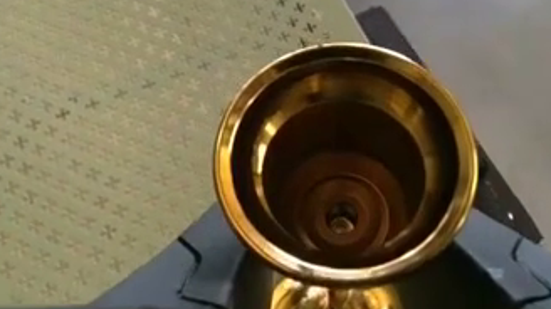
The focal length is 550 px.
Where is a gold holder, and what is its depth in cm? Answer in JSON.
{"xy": [346, 155], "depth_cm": 9.5}
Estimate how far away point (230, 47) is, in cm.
30.8
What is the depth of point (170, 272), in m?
0.064
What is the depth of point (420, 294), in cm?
8.6
